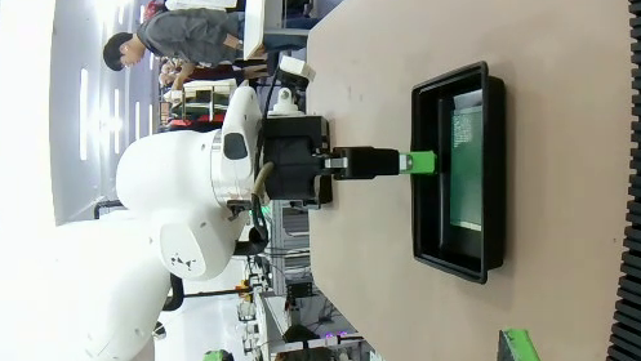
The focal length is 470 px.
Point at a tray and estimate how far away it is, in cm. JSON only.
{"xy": [493, 172], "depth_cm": 39.7}
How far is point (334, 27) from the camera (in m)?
0.823
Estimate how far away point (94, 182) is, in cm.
468.4
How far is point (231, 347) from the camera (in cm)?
254.0
